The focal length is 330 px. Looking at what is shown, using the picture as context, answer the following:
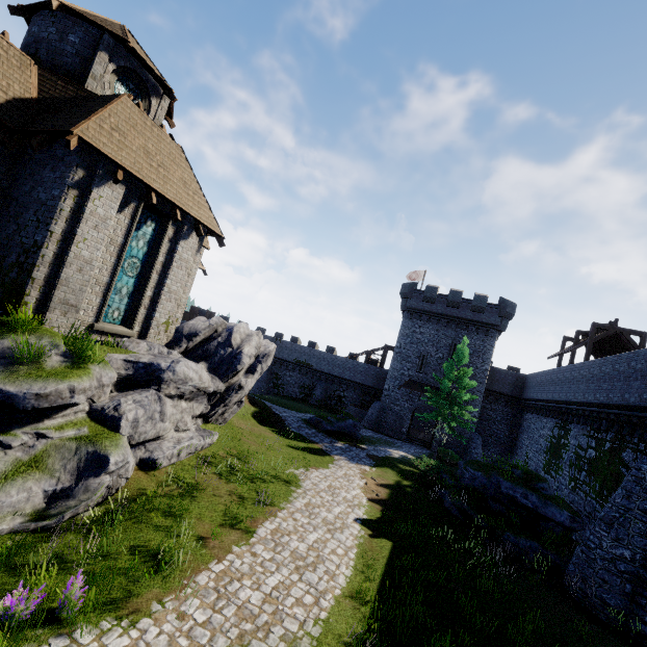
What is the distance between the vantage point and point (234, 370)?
15881 mm

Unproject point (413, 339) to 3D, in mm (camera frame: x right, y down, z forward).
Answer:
(10103, 1845, 37430)

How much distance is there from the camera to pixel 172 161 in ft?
46.4

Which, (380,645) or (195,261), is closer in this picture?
(380,645)

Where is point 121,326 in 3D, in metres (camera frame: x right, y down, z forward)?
(-7.90, 0.11, 12.98)

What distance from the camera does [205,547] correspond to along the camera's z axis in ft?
29.1

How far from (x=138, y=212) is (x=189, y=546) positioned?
36.5 feet

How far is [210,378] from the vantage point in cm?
1502

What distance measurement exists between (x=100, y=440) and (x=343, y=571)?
791 centimetres

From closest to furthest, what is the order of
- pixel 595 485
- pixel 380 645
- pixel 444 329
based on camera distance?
1. pixel 380 645
2. pixel 595 485
3. pixel 444 329

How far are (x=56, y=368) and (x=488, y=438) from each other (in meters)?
38.3

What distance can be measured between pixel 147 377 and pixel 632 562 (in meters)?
18.2

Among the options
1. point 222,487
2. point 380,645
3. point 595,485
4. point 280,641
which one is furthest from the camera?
point 595,485

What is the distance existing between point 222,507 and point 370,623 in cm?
544

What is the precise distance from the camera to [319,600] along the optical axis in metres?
8.24

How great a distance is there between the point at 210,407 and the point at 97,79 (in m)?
14.6

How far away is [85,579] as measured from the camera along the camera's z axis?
6.57 meters

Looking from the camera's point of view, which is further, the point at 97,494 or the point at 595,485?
the point at 595,485

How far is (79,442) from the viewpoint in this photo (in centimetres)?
877

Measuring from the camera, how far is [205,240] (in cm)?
1947

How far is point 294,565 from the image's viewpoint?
928cm

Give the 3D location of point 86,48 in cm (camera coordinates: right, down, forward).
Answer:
(-944, -1095, 1334)

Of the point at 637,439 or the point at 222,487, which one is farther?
the point at 637,439
